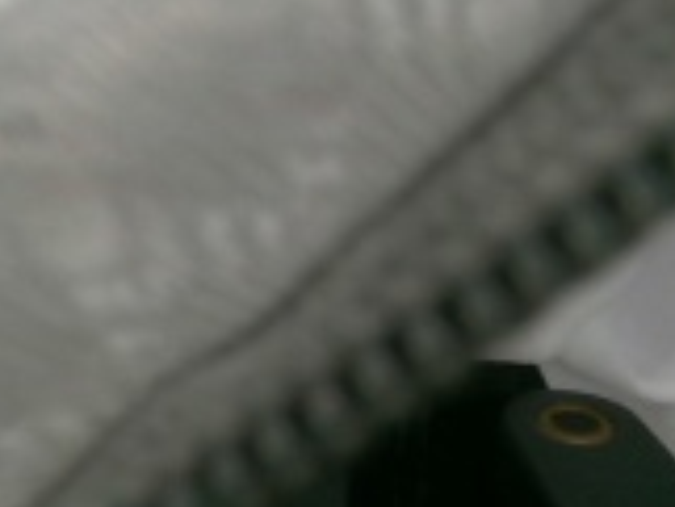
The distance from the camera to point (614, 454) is 3 in.
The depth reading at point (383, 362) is 3 in.
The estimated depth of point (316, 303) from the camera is 3 in.
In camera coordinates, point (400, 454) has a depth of 3 in.
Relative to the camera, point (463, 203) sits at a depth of 3 in.
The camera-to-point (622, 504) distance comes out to 3 in.
